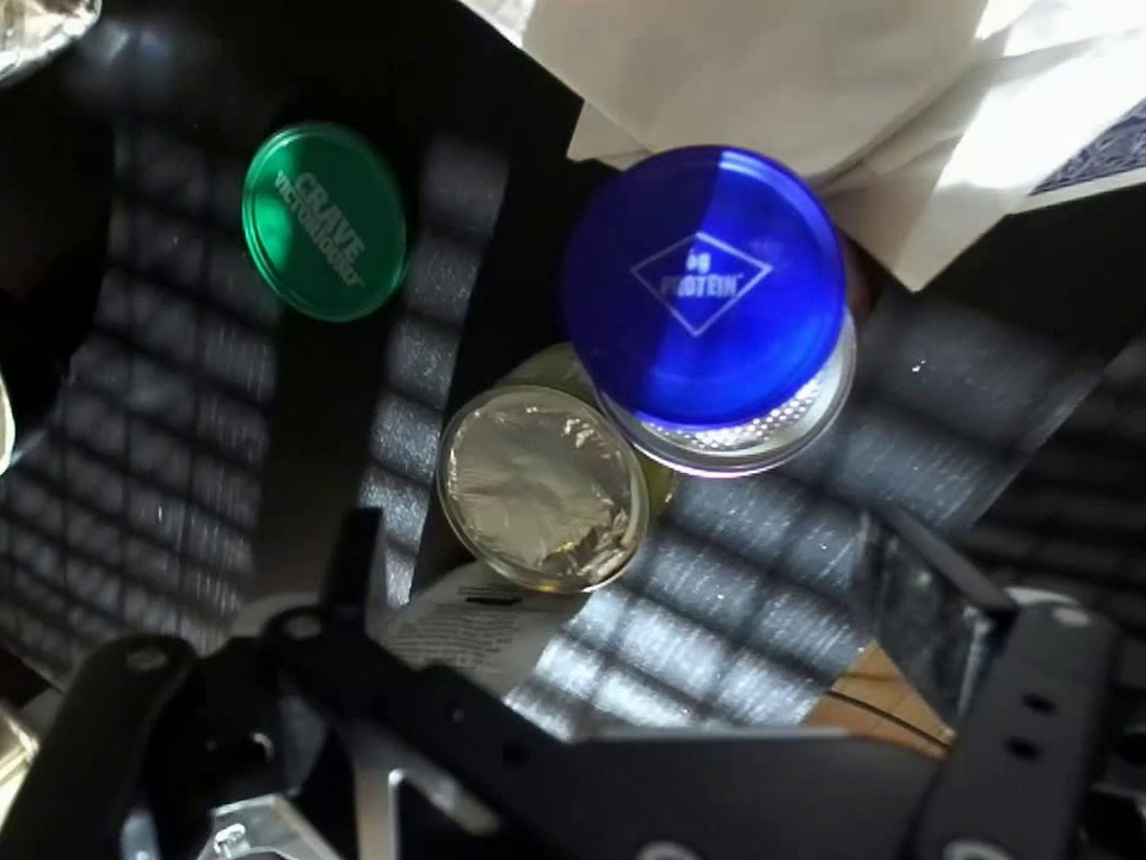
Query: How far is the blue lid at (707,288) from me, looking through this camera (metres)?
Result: about 0.208 m
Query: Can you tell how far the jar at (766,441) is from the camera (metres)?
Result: about 0.276 m
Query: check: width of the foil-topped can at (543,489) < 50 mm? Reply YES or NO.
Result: NO
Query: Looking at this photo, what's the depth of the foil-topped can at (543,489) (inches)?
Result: about 13.0 in
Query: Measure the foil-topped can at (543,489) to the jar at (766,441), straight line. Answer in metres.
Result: about 0.086 m
